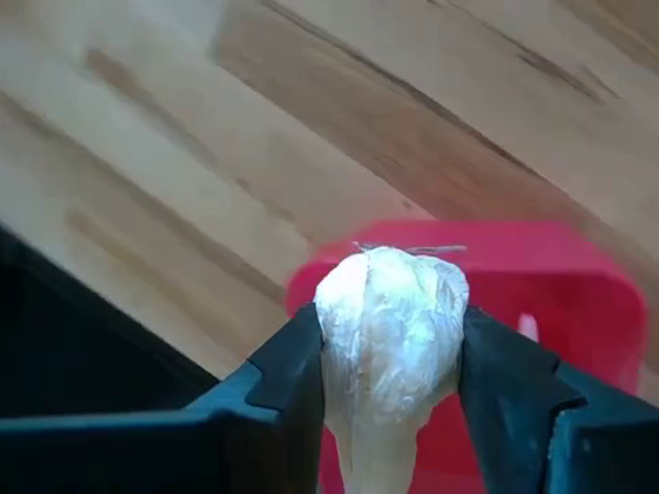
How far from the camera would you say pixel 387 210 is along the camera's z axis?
0.725 ft

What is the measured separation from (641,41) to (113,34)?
24.3 cm

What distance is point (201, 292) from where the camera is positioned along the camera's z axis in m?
0.28

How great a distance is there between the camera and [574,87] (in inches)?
6.83

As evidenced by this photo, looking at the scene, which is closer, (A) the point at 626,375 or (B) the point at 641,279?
(A) the point at 626,375

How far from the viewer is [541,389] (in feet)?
0.21

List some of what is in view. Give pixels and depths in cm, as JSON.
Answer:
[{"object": "whitish garlic bulb", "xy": [389, 336], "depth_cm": 9.4}, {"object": "red basket", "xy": [570, 297], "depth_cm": 14.2}]

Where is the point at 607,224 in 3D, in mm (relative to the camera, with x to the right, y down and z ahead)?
(123, -10, 189)

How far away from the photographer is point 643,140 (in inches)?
6.78

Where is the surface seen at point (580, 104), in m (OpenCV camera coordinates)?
(0.103, -0.058, 0.175)

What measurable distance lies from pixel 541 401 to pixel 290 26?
0.19 m

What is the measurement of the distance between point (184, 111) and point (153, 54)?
31mm

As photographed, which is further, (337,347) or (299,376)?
(337,347)

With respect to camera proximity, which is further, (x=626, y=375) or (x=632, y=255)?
(x=632, y=255)

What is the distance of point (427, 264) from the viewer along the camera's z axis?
104mm

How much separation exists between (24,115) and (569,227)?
0.31m

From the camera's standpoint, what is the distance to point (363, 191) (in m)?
0.22

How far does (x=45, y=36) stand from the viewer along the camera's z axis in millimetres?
249
